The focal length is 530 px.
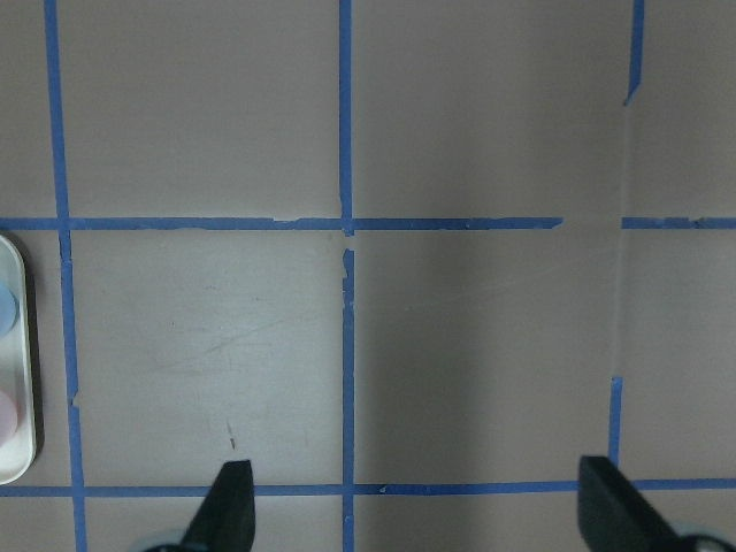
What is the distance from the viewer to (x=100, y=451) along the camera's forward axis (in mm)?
473

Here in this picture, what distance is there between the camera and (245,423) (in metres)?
0.47

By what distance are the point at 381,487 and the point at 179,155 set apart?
33.9 centimetres

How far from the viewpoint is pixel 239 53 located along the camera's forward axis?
440 mm

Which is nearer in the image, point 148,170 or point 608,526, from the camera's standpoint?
point 608,526

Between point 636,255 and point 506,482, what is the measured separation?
234 millimetres

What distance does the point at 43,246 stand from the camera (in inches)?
17.84

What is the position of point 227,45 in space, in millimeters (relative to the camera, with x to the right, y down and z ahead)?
(-119, -192, 439)

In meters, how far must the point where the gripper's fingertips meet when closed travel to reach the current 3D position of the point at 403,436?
0.33

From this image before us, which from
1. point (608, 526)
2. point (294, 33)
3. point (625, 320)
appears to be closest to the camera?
point (608, 526)

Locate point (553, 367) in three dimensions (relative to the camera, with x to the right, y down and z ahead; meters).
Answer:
(0.163, 0.080, 0.476)

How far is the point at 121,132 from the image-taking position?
44.5 centimetres

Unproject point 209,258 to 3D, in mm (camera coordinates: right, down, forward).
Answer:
(-138, -17, 458)

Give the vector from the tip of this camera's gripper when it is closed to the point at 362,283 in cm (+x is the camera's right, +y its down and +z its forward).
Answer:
(-2.0, -5.3, 30.3)

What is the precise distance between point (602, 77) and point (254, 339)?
1.219 feet

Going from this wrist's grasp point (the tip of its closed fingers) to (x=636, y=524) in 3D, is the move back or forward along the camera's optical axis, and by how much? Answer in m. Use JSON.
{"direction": "back", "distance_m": 0.047}

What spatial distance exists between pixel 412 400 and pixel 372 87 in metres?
0.27

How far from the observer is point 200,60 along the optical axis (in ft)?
1.44

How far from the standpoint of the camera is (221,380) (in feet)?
1.54

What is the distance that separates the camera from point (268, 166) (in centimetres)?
45.1

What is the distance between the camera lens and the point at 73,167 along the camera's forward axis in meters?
0.45

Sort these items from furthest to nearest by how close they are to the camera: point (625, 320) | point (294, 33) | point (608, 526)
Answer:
point (625, 320), point (294, 33), point (608, 526)

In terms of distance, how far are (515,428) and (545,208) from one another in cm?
19.7

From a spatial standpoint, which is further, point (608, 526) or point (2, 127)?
point (2, 127)

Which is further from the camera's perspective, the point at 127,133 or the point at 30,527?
the point at 30,527

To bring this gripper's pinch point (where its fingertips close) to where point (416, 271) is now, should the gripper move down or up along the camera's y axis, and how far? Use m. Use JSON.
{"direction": "up", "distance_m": 0.063}

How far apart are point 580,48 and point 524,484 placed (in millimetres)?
385
